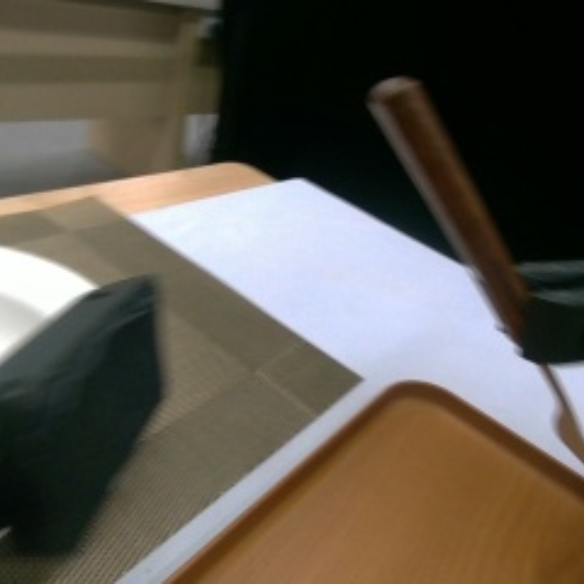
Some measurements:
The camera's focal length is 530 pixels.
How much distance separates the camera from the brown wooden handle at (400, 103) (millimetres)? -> 133 millimetres
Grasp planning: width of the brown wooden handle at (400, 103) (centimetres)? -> 1.3 centimetres
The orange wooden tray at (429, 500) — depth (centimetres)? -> 28.2 centimetres
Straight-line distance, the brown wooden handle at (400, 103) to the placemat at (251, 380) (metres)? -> 0.232 metres
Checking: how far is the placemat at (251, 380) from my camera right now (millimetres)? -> 329 millimetres
